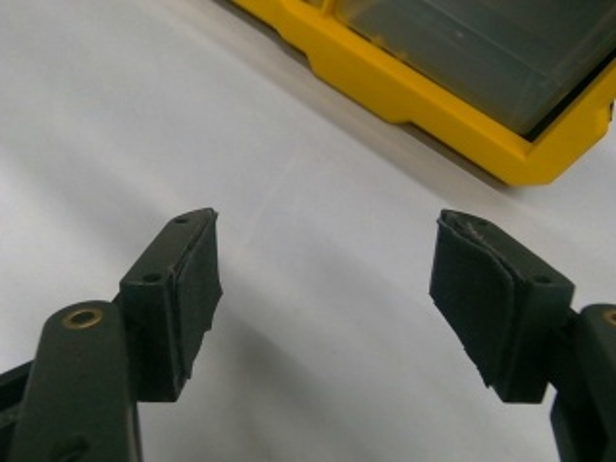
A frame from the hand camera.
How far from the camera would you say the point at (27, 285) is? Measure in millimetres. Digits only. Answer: 118
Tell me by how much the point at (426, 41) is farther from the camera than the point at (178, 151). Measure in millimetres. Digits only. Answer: 30
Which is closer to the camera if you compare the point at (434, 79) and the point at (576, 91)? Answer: point at (576, 91)
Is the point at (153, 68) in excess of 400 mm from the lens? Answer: No
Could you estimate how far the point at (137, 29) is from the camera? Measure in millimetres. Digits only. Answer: 202
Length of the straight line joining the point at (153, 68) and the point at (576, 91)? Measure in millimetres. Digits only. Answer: 183
